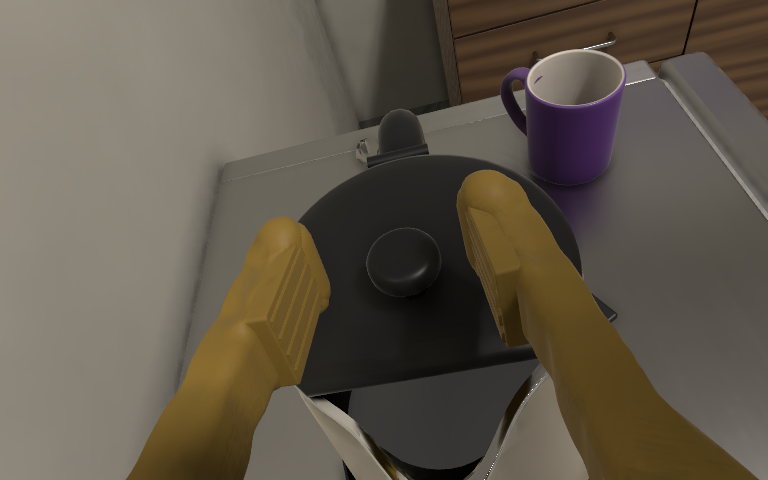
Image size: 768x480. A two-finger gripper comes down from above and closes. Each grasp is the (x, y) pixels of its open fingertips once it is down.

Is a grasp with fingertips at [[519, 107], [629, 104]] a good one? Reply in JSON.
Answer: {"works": true}

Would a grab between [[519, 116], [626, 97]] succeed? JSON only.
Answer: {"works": true}

